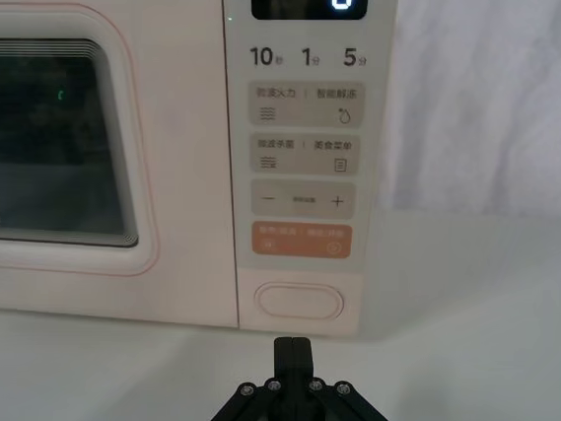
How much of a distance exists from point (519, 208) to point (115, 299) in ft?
1.722

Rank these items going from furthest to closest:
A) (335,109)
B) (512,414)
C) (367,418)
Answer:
(512,414), (335,109), (367,418)

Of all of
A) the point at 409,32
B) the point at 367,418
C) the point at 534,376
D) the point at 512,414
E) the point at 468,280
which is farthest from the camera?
the point at 409,32

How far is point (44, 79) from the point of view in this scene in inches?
8.08

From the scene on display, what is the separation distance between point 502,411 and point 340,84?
212 millimetres

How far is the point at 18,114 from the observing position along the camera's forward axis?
0.710 ft

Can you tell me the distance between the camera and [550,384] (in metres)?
0.249

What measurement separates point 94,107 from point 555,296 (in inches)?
14.79

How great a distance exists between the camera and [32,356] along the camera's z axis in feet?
0.839

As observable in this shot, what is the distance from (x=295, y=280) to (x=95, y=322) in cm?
15.8

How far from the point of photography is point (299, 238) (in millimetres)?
230

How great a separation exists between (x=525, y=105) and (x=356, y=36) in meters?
0.406

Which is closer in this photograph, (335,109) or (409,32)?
(335,109)

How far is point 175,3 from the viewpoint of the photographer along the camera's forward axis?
18.0 cm

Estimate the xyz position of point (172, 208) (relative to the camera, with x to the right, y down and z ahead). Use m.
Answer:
(-0.065, -0.001, 0.230)

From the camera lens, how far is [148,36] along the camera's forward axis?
0.189 m

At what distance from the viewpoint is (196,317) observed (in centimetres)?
26.7

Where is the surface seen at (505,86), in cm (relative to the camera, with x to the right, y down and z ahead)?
(27.3, -15.1, 47.5)

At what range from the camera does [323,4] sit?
17.5cm

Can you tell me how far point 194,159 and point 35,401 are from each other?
0.174 m

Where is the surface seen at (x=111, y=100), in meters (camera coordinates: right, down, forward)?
(-0.091, -0.059, 0.206)

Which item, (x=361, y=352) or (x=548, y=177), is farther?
(x=548, y=177)

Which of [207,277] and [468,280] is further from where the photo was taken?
[468,280]
